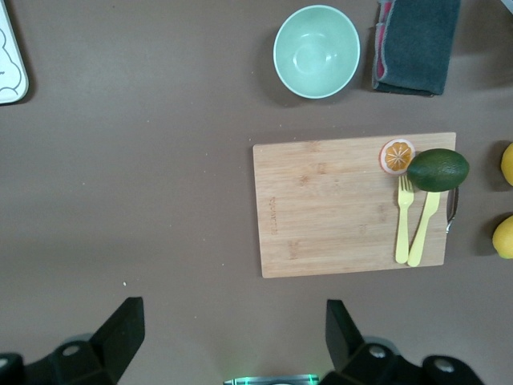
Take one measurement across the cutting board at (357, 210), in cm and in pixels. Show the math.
Real size ≈ 23.7 cm
Opposite edges: (353, 139), (362, 271)
Apparent size = √((362 - 353)² + (271 - 139)²) = 132 px
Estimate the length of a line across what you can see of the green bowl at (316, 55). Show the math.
Real size ≈ 11.9 cm
Opposite edges: (273, 51), (359, 51)
Apparent size = 359 - 273 = 86 px
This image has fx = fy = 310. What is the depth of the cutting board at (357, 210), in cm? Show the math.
Depth = focal length · real size / apparent size = 310 · 23.7 / 132 = 55.7 cm
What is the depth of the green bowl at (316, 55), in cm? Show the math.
Depth = focal length · real size / apparent size = 310 · 11.9 / 86 = 42.9 cm
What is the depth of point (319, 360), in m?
0.62
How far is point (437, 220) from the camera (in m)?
0.53
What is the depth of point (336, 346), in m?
0.13
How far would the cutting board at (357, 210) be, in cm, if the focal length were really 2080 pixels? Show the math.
Depth = focal length · real size / apparent size = 2080 · 23.7 / 132 = 373.5 cm
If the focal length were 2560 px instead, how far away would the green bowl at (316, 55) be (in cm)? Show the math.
Depth = focal length · real size / apparent size = 2560 · 11.9 / 86 = 354.2 cm
